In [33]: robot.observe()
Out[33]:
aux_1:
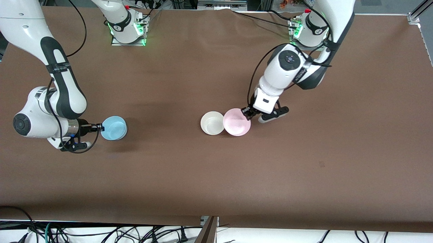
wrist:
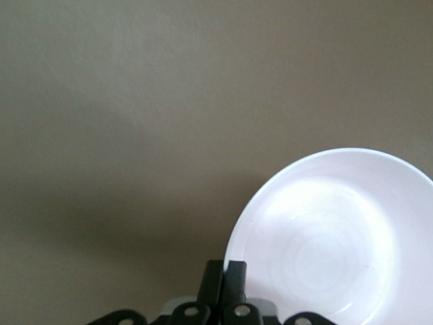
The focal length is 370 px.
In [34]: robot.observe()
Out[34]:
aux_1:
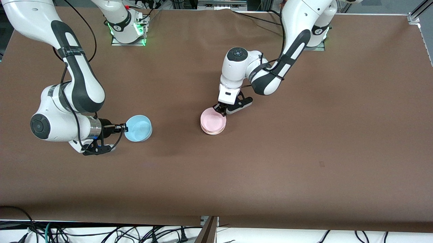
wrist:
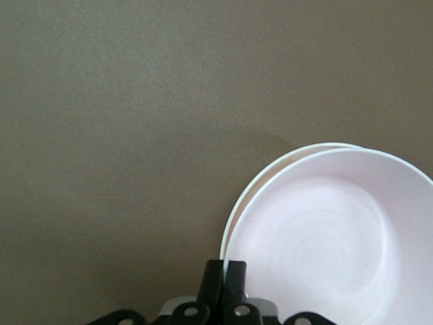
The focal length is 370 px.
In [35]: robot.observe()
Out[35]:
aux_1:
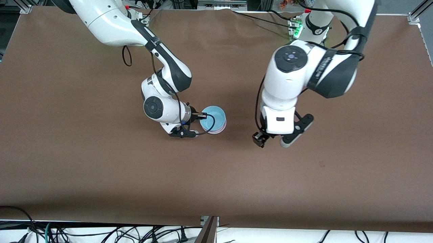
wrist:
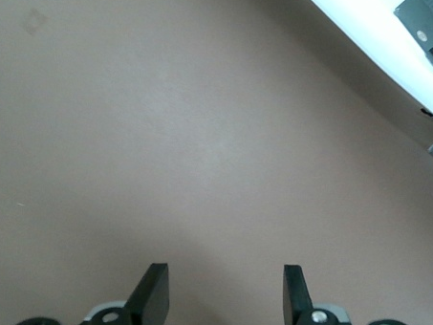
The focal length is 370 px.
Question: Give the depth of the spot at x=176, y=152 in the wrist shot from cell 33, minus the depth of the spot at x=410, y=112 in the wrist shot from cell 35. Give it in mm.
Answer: -190

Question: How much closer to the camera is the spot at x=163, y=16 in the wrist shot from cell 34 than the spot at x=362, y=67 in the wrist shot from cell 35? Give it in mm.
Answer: 269

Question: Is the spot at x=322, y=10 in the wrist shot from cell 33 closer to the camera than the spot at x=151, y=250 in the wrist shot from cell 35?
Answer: yes

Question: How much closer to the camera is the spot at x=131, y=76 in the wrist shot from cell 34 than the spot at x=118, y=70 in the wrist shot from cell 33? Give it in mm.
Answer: 66

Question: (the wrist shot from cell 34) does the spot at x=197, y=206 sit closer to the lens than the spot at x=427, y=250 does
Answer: no

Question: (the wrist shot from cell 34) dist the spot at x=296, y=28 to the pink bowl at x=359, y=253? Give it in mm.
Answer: 142

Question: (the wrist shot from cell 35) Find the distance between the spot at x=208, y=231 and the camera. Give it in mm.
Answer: 466

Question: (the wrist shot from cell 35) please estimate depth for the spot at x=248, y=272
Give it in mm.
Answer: 466

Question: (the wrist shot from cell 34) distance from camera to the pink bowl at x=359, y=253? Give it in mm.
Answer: 201

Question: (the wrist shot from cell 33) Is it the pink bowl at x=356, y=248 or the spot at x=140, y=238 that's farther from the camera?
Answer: spot at x=140, y=238

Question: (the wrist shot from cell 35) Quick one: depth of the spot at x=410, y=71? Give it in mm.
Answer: 498

